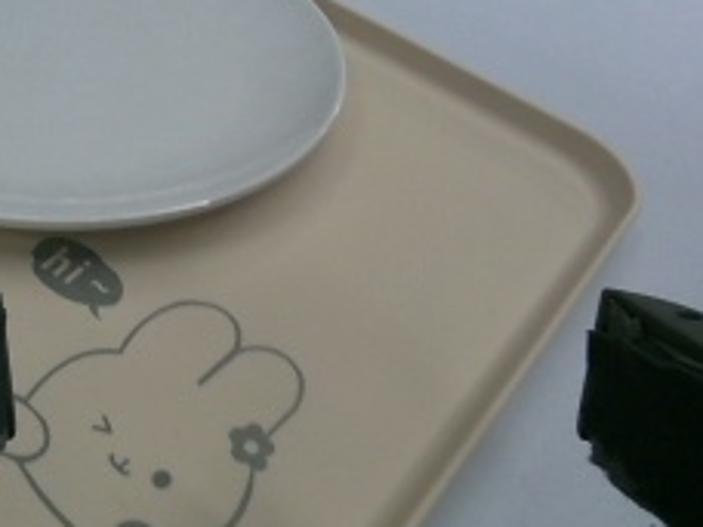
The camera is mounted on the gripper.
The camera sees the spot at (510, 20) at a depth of 0.365 metres.
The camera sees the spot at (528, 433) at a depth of 0.192 metres.
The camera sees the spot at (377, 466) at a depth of 0.170 metres.
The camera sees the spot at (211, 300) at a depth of 0.192 metres.
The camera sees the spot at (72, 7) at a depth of 0.277 metres.
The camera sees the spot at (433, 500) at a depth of 0.158 metres.
